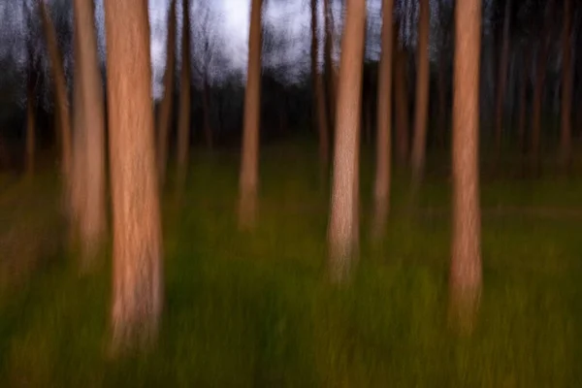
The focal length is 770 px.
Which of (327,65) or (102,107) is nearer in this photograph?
(102,107)

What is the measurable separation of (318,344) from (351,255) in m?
3.74

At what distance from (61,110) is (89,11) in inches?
278

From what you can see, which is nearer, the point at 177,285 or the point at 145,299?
the point at 145,299

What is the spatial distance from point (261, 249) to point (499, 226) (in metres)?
6.63

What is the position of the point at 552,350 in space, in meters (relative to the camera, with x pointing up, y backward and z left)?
(-1.63, -8.05, -2.72)

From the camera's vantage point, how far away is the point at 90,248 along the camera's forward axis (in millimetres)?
13094

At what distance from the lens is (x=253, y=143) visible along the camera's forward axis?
17312 millimetres

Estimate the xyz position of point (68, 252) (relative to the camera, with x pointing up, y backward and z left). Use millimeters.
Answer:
(-1040, -13727, 3945)

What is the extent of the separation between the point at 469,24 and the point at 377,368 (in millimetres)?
4385

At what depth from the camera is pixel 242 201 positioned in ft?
56.6

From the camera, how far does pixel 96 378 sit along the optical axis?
7.24 meters

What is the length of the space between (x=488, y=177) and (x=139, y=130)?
24051 millimetres

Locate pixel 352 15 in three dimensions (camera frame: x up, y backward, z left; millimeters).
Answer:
(2614, -11312, -900)

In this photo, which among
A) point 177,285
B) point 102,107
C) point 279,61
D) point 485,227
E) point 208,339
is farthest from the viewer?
point 279,61

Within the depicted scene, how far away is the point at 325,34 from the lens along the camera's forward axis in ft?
85.6

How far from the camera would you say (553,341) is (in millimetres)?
8320

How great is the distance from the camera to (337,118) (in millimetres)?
11766

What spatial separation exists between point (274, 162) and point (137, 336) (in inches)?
1232

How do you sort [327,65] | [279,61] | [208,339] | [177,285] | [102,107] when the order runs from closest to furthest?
[208,339]
[177,285]
[102,107]
[327,65]
[279,61]

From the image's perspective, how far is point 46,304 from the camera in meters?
9.80

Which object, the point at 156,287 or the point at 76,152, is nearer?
the point at 156,287

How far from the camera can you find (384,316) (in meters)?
9.21
